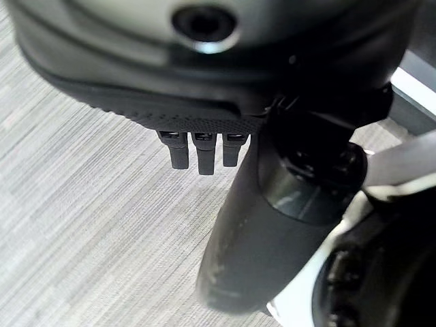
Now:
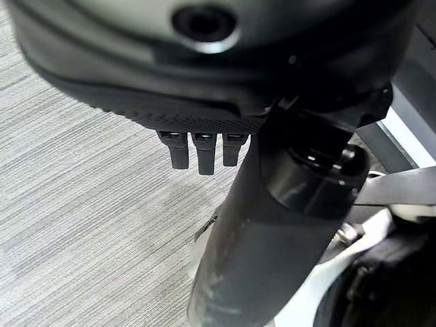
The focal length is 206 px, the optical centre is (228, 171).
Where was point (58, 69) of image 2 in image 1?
on the gripper
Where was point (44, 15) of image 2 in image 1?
on the gripper
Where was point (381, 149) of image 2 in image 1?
hidden
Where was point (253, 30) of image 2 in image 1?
on the gripper
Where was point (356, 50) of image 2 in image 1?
on the gripper
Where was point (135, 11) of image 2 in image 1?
on the gripper
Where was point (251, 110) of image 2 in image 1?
on the gripper
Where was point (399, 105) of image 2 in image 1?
hidden
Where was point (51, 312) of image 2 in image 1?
out of view
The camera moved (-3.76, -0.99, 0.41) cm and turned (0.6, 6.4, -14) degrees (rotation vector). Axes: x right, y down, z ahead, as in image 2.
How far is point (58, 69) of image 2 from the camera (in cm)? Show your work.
Match in image 1: it moves with the camera, so can't triangulate
Depth ≈ 5.4 cm
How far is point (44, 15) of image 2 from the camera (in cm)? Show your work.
Match in image 1: it moves with the camera, so can't triangulate
Depth ≈ 4.2 cm
